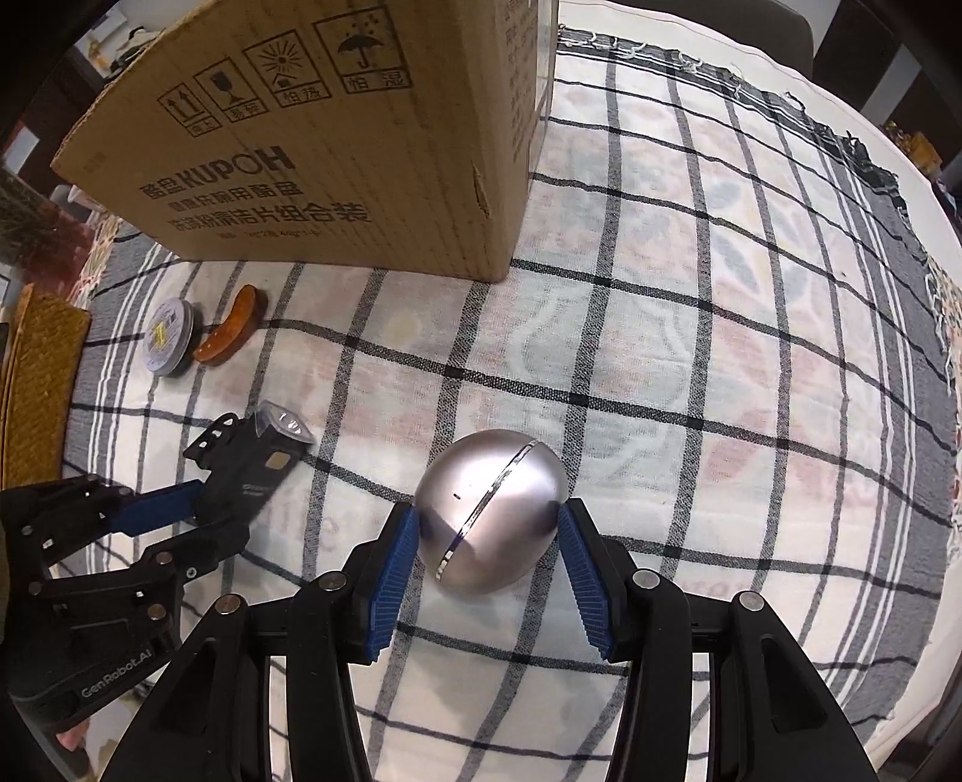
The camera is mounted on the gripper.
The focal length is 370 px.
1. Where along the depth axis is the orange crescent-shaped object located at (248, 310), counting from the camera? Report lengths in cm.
16.2 centimeters
